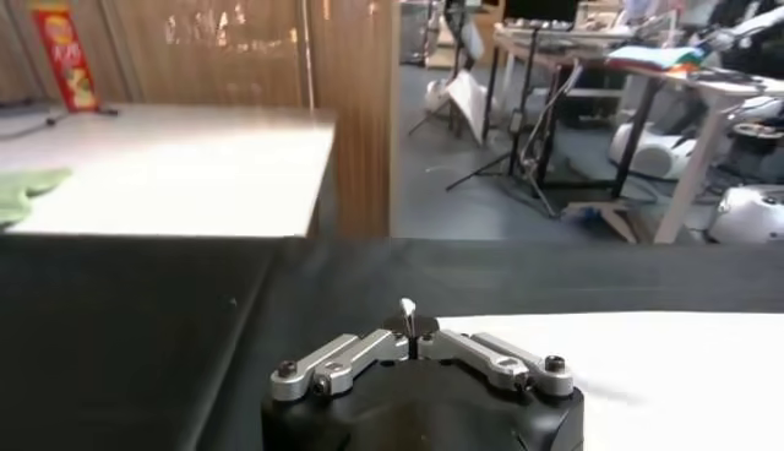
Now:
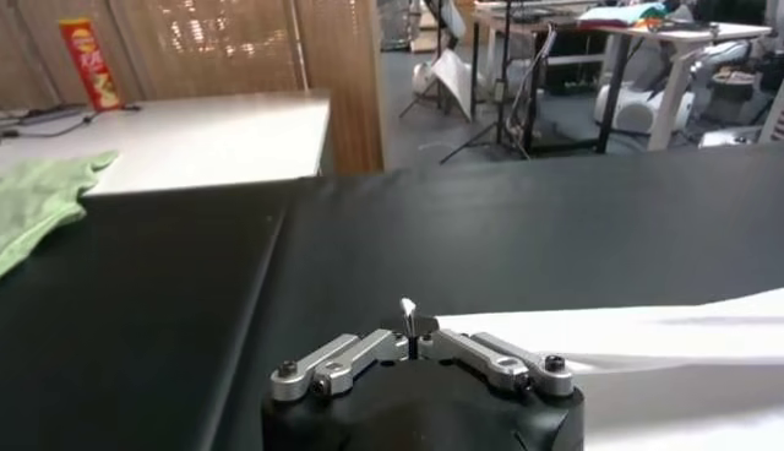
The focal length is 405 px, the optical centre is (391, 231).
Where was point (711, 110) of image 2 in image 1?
[729, 161]
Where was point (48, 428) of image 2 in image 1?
out of view
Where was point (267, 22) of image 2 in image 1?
[276, 29]
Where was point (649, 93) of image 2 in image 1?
[673, 140]
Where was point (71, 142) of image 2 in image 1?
[24, 148]
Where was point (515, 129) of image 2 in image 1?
[528, 161]
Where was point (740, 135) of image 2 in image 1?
[769, 195]
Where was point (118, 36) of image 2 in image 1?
[106, 27]
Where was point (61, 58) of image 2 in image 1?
[39, 44]
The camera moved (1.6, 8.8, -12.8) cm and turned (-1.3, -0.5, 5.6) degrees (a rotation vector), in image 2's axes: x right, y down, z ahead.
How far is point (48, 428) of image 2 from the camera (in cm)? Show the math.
Match in image 1: out of view, so can't triangulate
Depth by eye: about 29.8 cm
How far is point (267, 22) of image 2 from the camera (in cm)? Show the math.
Match in image 1: (276, 29)
Lens distortion: small
Corrected for the turn = (276, 29) rotated by (1.3, 0.5, -5.6) degrees = (259, 30)
Disparity in x = 259 - 267 = -8 px, too small to triangulate
Depth by eye: about 116.4 cm
